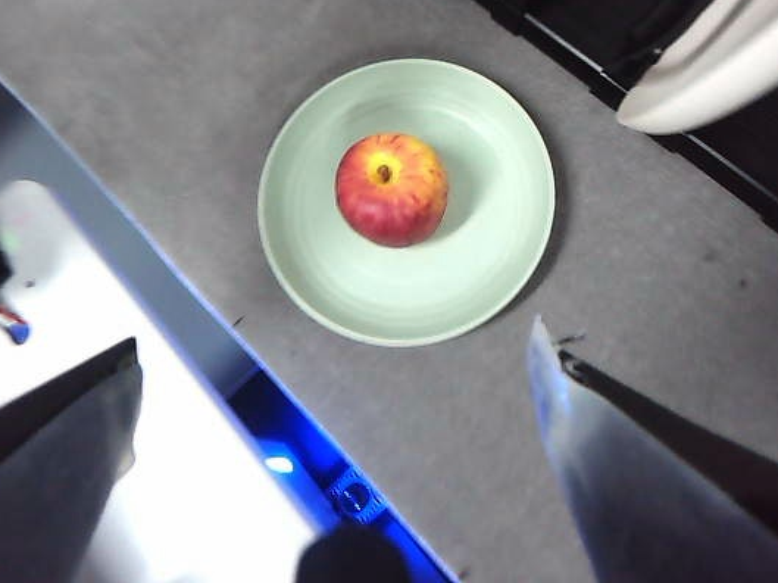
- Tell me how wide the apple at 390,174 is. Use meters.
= 0.069
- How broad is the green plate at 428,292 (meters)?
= 0.195
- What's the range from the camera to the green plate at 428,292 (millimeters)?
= 440
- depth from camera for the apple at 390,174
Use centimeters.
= 40.2
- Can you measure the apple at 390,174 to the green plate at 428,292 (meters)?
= 0.089
